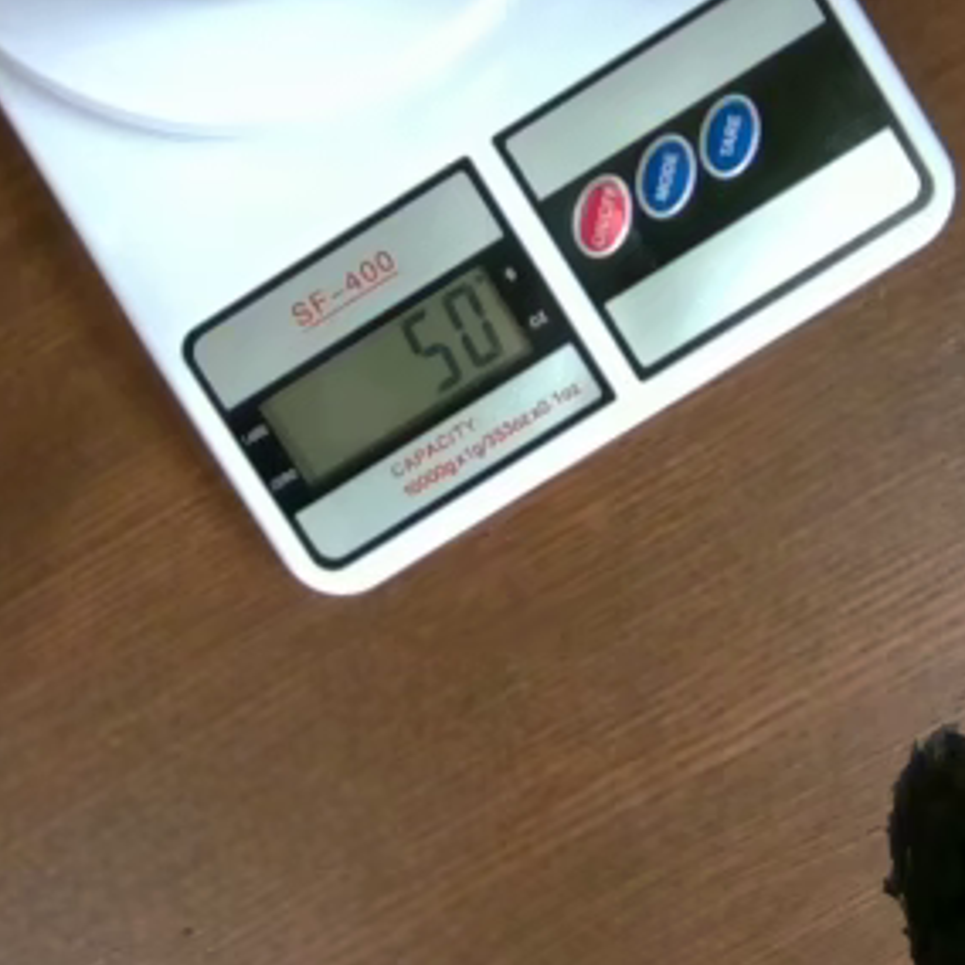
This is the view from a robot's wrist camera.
Measure the display at (x=453, y=341) for me, longest side.

About 2.0 inches.

Does the display at (x=453, y=341) stretch wider than 2 inches?

No.

Determine the distance from the scale at (x=470, y=178) to the display at (x=453, y=341).

About 1.2 inches.

